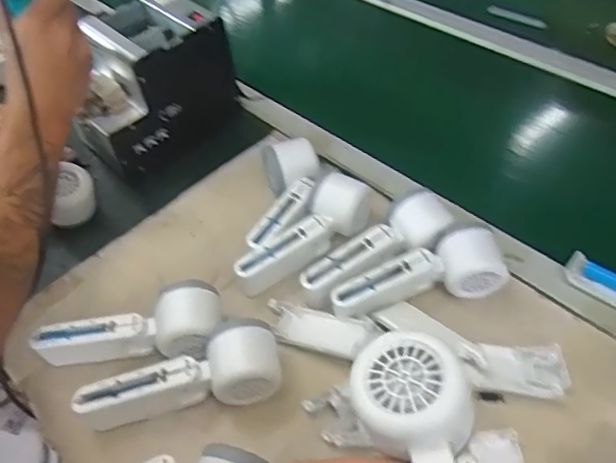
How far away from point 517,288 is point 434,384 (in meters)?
0.301

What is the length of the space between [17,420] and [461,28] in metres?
1.191

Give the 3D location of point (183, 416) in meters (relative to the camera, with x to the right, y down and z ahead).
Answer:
(-0.105, 0.156, 0.453)

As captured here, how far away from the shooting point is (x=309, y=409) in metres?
0.446

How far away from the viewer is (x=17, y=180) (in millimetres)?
496

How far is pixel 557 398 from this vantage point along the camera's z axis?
17.45 inches

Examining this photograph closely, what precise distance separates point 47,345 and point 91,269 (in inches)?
4.84

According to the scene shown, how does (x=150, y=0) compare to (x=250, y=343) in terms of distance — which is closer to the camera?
(x=250, y=343)

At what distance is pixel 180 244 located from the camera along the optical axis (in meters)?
0.579

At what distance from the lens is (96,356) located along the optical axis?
0.487 metres

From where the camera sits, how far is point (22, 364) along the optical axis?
0.514 meters

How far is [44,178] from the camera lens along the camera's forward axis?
1.618 ft

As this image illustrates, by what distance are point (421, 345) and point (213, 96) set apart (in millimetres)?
535

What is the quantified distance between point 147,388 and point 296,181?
10.11 inches

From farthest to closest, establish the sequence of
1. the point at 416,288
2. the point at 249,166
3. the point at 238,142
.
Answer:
the point at 238,142, the point at 249,166, the point at 416,288

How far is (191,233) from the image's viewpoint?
0.586m

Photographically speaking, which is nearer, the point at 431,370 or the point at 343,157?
the point at 431,370

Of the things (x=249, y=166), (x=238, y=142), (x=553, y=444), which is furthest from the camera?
(x=238, y=142)

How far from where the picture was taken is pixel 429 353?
26.9 centimetres

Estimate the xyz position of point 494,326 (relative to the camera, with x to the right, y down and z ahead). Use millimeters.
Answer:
(173, 88, 498)

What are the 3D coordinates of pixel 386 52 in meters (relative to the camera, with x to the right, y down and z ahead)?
(0.262, -0.593, 1.785)

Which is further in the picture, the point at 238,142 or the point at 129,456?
the point at 238,142

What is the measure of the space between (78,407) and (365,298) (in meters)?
0.257
